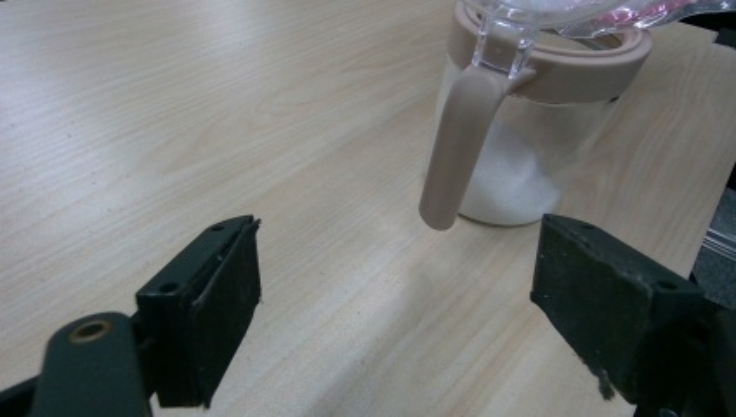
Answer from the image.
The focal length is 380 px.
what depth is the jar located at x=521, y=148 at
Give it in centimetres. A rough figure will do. 16
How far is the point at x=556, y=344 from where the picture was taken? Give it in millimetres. 158
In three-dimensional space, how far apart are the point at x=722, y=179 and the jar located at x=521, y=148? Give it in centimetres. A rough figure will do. 17
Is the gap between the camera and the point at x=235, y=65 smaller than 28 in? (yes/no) Yes
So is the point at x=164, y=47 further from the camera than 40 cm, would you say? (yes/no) No
